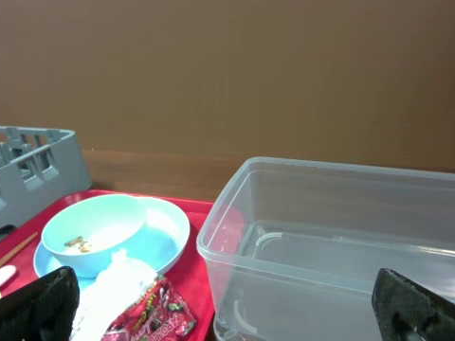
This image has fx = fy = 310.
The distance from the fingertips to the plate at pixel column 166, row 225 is thirty-three centimetres.
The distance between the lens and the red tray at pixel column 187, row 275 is thirty-four centimetres.
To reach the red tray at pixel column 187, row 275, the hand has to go left.
